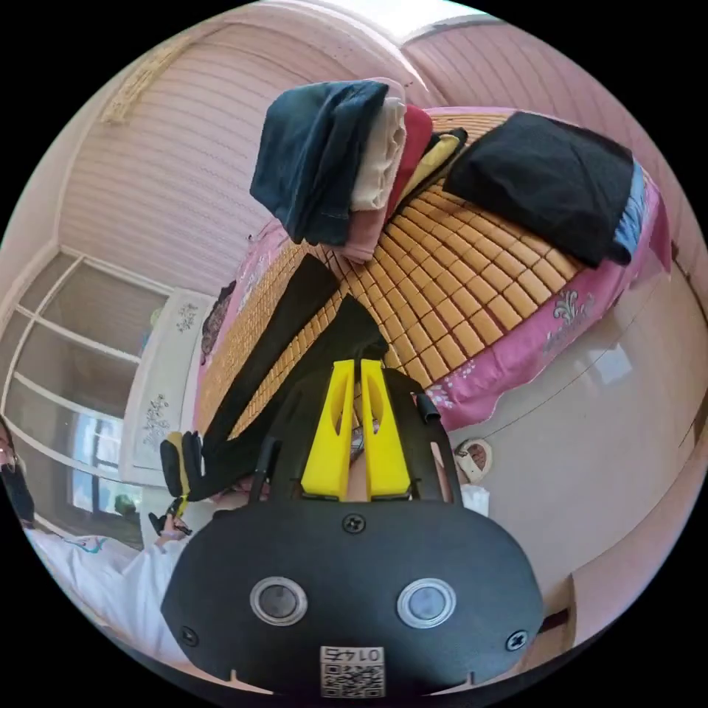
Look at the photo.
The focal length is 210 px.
Prompt: Please tell me the depth of the surface at (234, 307) as seen from the camera. In cm, please. Roughly is fine.
Response: 137 cm

Prompt: The surface at (271, 203) is how far from the camera, in cm? Roughly is fine.
Response: 38 cm

Prompt: Could you work out the distance between the surface at (431, 235) and the surface at (234, 307), in cm? Roughly is fine.
Response: 149 cm

Prompt: Relative to the camera, is the surface at (420, 313) farther off than the surface at (358, 258)?
Response: no

